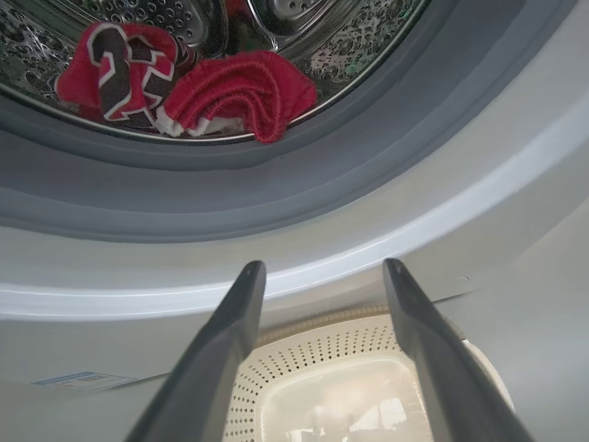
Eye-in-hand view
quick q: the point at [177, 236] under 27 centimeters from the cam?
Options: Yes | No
Yes
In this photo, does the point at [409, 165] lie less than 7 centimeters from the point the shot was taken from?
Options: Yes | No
No
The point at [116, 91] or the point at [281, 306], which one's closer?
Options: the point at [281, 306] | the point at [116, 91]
the point at [116, 91]
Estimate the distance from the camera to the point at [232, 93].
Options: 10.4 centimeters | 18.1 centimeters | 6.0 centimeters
18.1 centimeters
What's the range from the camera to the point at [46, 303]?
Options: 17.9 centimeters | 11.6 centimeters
17.9 centimeters
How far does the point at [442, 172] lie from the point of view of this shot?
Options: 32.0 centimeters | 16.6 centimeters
16.6 centimeters
